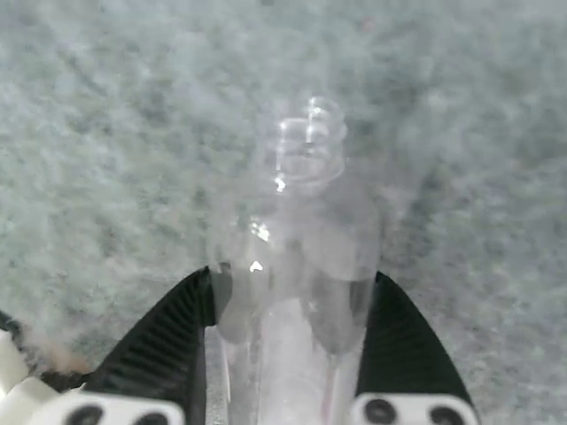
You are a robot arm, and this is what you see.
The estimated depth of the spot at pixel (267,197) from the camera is 4 in.
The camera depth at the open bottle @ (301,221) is 4 in.
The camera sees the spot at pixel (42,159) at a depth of 5 in.
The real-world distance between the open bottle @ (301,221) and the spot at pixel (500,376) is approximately 4 in.
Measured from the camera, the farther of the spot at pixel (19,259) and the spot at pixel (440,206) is the spot at pixel (19,259).
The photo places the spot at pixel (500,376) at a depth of 6 in.
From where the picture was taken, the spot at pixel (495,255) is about 5 in away.
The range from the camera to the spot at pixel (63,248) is 6 in.
